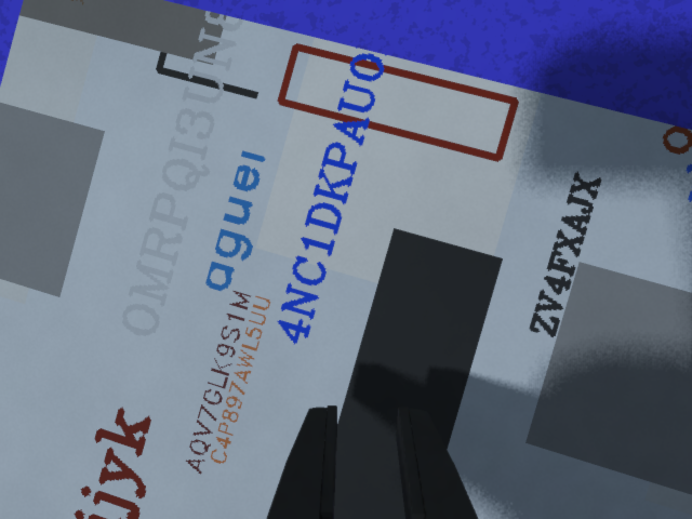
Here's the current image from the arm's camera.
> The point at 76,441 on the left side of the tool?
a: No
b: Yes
b: Yes
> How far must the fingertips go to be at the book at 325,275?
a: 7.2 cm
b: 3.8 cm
b: 3.8 cm
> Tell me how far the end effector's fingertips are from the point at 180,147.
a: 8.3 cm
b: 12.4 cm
a: 8.3 cm
